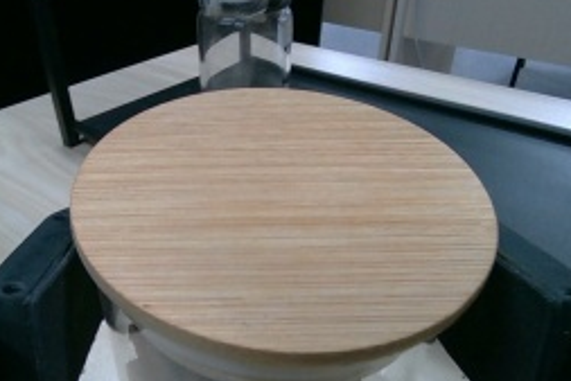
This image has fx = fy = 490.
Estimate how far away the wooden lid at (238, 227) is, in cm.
6.3
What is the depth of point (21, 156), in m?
0.349
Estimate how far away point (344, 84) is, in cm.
40.6
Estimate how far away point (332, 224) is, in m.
0.062
